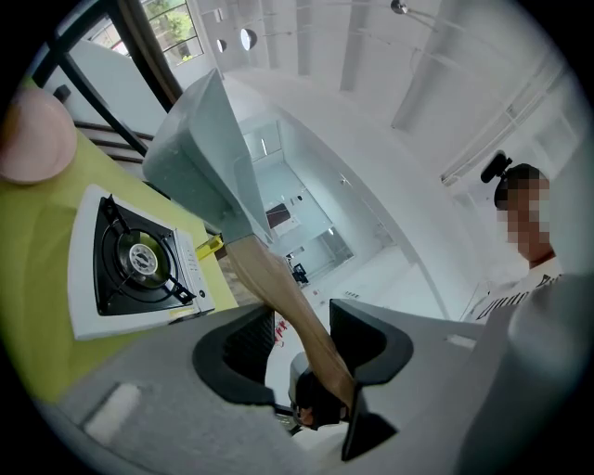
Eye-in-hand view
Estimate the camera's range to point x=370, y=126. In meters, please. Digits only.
1.82

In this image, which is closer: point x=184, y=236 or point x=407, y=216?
point x=184, y=236

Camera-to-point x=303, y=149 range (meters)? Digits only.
3.67

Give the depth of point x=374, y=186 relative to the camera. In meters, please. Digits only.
1.47

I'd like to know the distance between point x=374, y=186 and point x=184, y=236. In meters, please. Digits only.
1.75

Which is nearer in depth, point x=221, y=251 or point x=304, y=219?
point x=221, y=251

